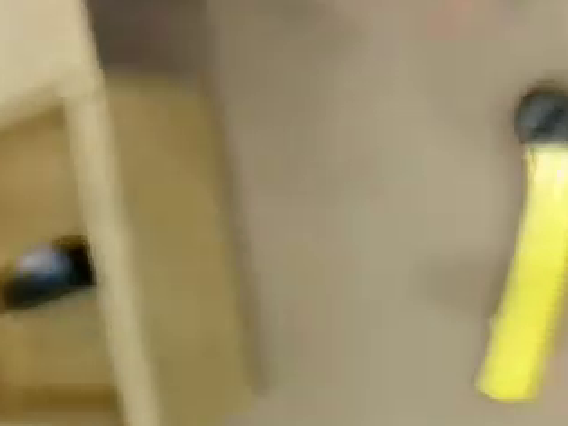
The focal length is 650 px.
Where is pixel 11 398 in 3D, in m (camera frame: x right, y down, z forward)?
(-0.193, 0.129, 0.422)

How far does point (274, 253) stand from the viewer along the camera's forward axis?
0.34 metres

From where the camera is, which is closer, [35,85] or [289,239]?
[35,85]

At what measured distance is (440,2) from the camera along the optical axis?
0.29 m

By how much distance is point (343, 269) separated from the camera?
1.057ft

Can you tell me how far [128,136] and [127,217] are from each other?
3.9 cm

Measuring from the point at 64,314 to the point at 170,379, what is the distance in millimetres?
147

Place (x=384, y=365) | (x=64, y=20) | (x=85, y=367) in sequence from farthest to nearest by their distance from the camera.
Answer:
1. (x=85, y=367)
2. (x=384, y=365)
3. (x=64, y=20)

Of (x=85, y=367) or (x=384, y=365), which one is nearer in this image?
(x=384, y=365)

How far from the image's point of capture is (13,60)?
0.29 meters

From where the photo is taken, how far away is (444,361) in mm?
303

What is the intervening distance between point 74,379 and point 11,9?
24.4 centimetres

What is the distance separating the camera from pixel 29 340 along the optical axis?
42.6 cm

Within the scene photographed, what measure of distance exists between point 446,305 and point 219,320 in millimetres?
117

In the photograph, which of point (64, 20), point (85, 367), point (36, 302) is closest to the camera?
point (64, 20)

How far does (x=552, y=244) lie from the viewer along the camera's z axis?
0.873 feet

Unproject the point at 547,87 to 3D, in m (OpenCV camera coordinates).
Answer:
(0.116, -0.057, 0.270)

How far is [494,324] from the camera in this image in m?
0.29

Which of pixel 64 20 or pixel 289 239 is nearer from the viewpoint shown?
pixel 64 20

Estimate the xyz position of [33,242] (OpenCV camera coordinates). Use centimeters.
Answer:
(-16.8, 1.7, 41.9)

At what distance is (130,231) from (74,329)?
15.4 centimetres

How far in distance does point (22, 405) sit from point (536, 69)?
0.36 metres

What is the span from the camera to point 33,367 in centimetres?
42.8
